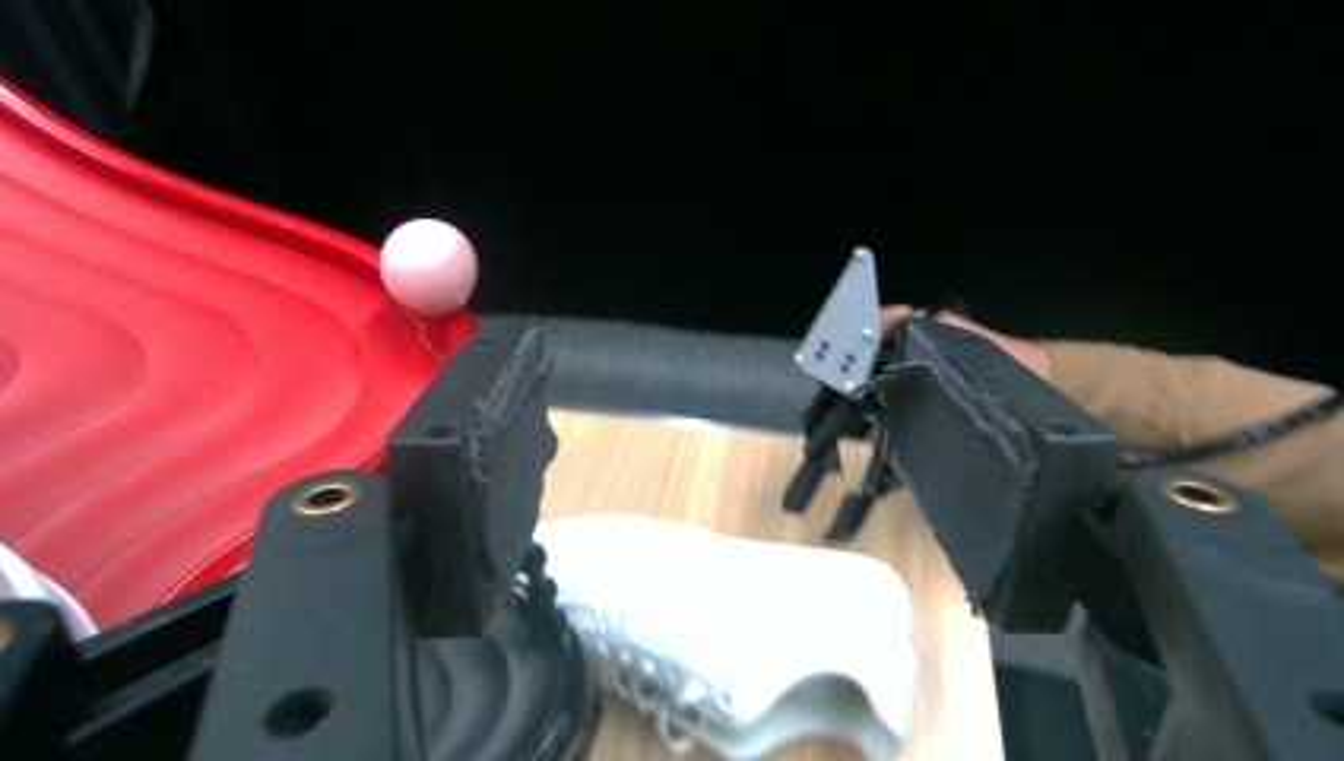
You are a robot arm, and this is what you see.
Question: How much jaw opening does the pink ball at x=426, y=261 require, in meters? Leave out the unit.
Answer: 0.030

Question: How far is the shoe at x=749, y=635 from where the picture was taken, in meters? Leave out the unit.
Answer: 0.383

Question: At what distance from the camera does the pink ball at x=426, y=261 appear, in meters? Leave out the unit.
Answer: 0.220

